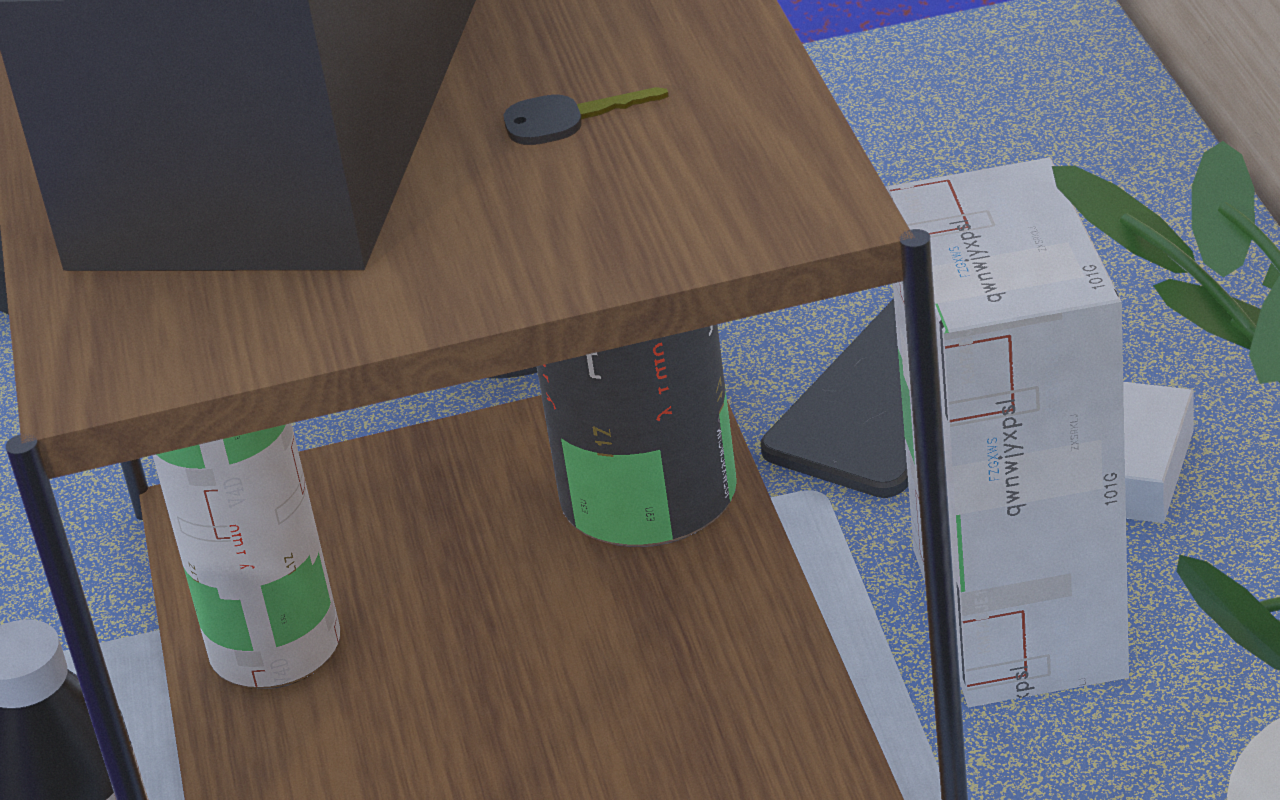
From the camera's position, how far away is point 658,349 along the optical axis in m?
1.113

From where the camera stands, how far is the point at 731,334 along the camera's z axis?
1309 millimetres

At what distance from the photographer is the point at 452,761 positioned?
1.086 m

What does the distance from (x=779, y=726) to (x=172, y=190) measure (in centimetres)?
36.4

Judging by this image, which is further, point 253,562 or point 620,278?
point 253,562

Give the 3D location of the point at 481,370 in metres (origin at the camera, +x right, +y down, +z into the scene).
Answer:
(-0.044, -0.008, 0.808)

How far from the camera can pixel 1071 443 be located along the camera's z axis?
1.028 m

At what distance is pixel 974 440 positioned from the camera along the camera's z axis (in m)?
1.020

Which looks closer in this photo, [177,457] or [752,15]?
[752,15]

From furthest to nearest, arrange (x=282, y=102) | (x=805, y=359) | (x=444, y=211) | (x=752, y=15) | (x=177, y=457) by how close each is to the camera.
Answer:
(x=805, y=359) → (x=177, y=457) → (x=752, y=15) → (x=444, y=211) → (x=282, y=102)

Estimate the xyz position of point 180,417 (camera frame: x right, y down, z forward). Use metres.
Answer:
(-0.127, 0.005, 0.794)

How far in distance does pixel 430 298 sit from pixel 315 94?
0.067 m

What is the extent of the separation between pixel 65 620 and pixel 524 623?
0.347m

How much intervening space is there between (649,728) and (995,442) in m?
0.177

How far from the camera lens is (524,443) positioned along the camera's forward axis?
123.9cm

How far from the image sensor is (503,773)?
1.078 metres

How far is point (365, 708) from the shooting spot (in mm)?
1116
